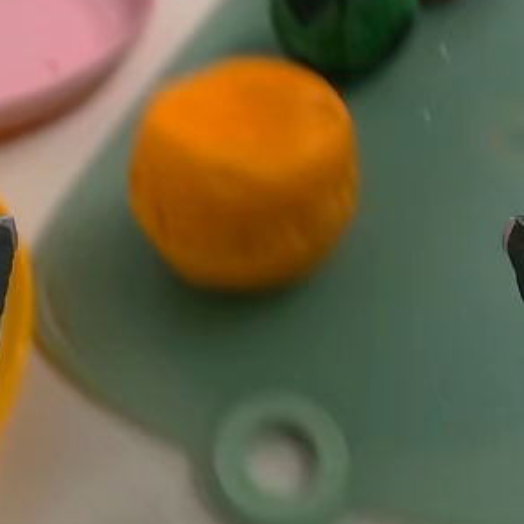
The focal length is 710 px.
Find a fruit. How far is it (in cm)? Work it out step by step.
Position in the image: (243, 160)
Edge pixels: (131, 174), (358, 174)
Apparent size = 358 − 131 = 227 px
Real size ≈ 6.4 cm
Distance = focal length × real size ÷ apparent size = 710 × 6.4 ÷ 227 = 20.0 cm
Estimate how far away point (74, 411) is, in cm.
19.4
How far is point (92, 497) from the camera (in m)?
0.176
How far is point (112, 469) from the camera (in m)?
0.181
